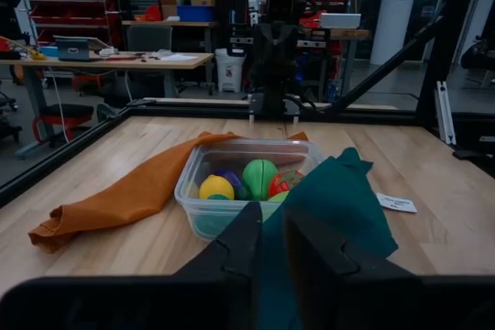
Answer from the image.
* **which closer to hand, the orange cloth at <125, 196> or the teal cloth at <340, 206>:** The teal cloth.
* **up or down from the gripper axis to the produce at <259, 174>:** Down.
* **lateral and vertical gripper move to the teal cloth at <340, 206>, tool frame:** Right by 8 cm and down by 7 cm.
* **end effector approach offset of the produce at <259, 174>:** 28 cm.
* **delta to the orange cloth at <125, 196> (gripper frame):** Left by 17 cm, down by 12 cm and forward by 26 cm.
